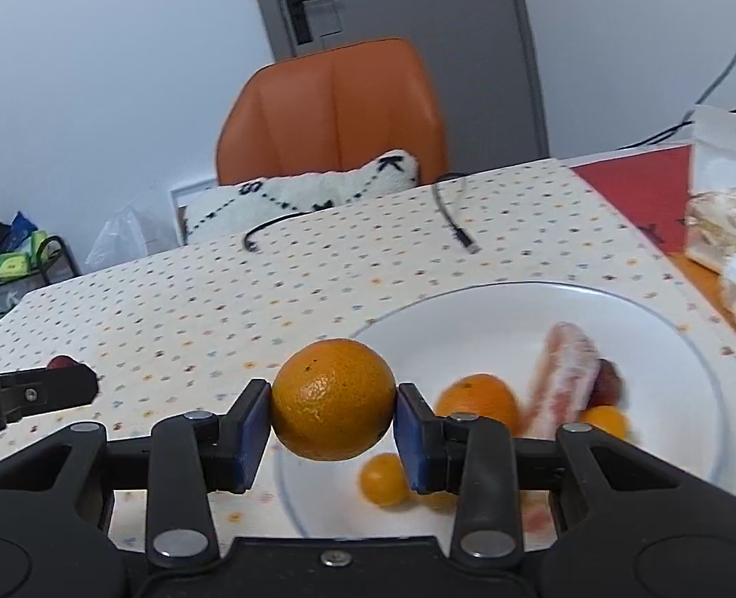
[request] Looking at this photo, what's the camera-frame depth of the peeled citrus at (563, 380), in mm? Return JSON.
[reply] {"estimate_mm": 228}
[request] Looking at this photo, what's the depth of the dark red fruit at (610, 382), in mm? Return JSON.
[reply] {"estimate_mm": 239}
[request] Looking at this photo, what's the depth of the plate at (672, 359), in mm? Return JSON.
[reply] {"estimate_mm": 228}
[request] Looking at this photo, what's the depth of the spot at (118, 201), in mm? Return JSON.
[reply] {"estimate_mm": 1783}
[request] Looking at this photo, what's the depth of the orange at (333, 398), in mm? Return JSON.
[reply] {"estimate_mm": 123}
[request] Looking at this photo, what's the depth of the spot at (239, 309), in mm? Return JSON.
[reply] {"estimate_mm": 446}
